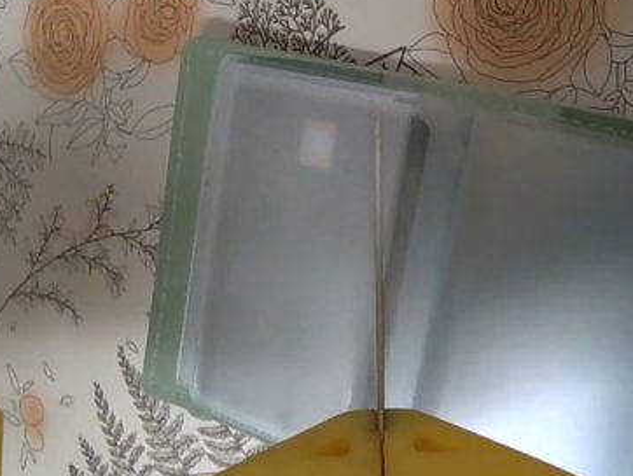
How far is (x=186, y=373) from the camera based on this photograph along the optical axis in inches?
8.24

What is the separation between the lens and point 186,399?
0.691 feet

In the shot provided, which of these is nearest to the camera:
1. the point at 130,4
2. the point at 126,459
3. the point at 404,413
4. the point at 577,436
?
the point at 404,413

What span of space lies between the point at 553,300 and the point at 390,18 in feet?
0.248

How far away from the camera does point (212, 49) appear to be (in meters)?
0.190

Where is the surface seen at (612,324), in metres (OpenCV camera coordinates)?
(0.063, 0.018, 0.142)

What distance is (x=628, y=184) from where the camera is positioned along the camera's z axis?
0.136 meters

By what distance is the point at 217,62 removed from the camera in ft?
0.621

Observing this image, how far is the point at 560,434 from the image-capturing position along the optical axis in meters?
0.151

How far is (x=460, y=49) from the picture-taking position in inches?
5.98

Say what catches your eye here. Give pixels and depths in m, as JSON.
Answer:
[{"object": "credit card", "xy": [380, 272], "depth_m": 0.170}]

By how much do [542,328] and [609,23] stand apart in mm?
67

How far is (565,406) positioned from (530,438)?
12 mm

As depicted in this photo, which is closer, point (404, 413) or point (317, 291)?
point (404, 413)

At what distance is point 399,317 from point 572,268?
0.044 metres

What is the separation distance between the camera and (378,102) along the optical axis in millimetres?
165

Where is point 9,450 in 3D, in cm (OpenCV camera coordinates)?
(-11.0, 7.6, 26.0)

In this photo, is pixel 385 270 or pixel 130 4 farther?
pixel 130 4
